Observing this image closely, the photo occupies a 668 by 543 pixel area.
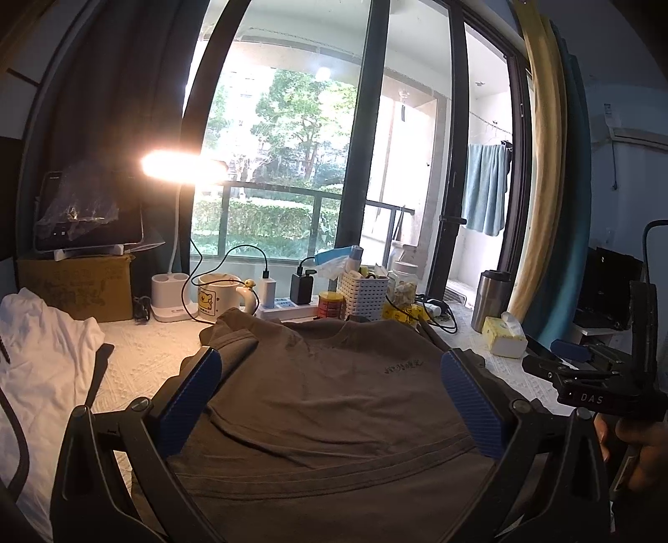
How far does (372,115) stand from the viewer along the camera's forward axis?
2.096 feet

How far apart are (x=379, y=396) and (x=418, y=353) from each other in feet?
0.483

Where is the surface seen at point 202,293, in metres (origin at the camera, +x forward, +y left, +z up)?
(0.485, 0.267, -0.032)

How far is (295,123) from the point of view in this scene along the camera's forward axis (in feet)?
1.981

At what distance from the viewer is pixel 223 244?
62.3 centimetres

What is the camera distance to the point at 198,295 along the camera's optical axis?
493 millimetres

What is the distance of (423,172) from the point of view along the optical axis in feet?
2.593

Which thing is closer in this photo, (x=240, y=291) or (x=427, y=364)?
(x=427, y=364)

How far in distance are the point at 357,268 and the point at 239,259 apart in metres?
0.306

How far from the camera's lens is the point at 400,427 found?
28.2cm

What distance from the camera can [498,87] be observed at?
5.724 ft

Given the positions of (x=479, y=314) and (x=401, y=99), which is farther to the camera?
(x=401, y=99)

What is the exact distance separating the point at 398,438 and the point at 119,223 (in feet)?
1.914

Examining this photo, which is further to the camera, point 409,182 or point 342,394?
point 409,182

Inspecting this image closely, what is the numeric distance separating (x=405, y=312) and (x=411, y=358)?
0.576ft

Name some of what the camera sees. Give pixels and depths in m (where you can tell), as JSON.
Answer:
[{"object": "brown T-shirt", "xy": [329, 401], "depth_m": 0.319}, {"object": "mug", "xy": [217, 296], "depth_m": 0.486}, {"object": "white garment", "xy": [42, 359]}]

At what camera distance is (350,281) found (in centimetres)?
57.4

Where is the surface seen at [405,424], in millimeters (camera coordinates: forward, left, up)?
(287, -96, -192)
